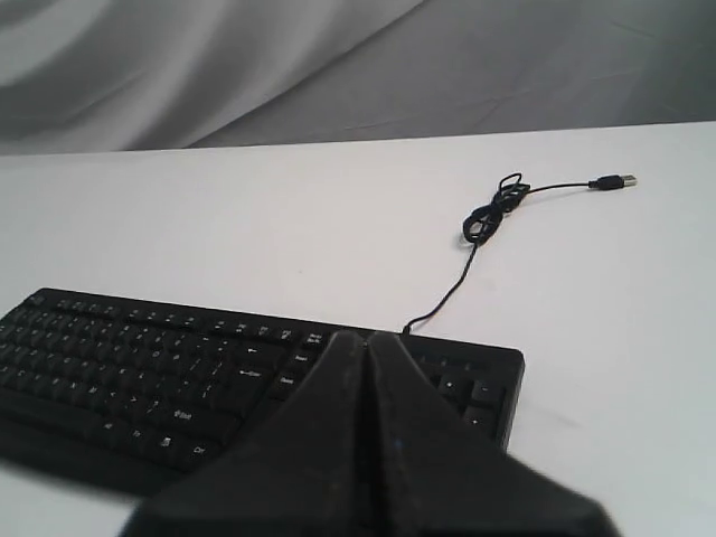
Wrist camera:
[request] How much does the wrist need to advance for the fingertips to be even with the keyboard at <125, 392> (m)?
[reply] ~0.213 m
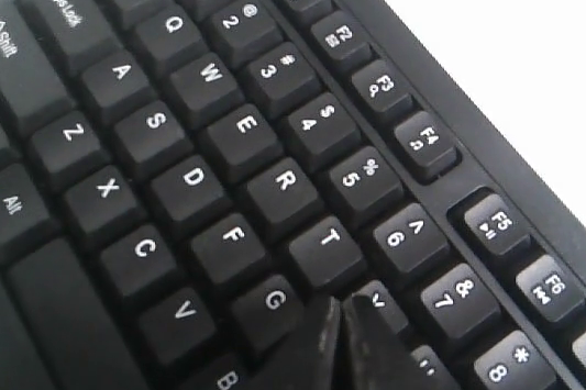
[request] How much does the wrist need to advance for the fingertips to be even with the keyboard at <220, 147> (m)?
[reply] ~0.036 m
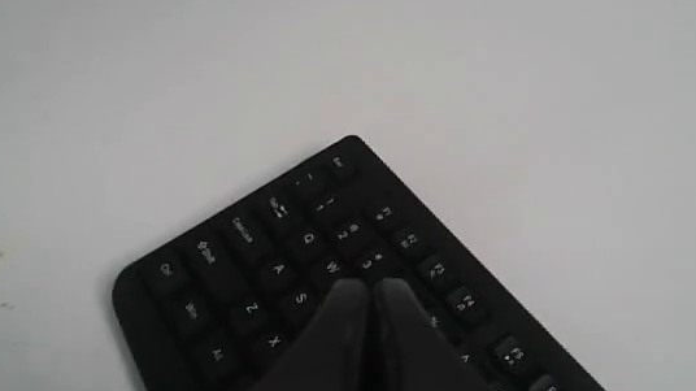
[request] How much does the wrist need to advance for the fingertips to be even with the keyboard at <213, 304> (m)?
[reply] ~0.142 m
